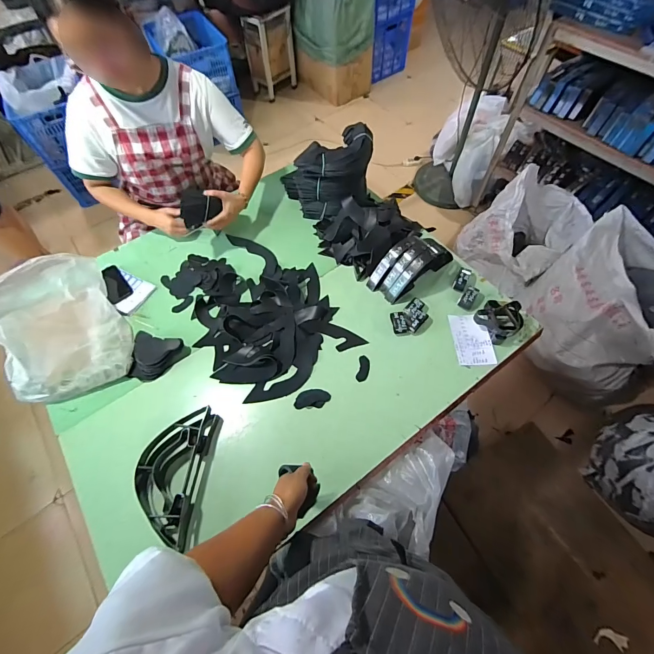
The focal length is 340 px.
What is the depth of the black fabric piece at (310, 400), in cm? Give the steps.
Edges: (294, 400), (331, 398)
Actual size ≈ 9.4 cm
Apparent size = sqrt((331 - 294)^2 + (400 - 398)^2) = 37 px
Distance from the camera = focal length * actual size / apparent size = 340 * 9.4 / 37 = 86.4 cm
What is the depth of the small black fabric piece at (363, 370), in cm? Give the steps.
Edges: (365, 356), (361, 382)
Actual size ≈ 7.2 cm
Apparent size = sqrt((365 - 361)^2 + (382 - 356)^2) = 26 px
Distance from the camera = focal length * actual size / apparent size = 340 * 7.2 / 26 = 94.2 cm
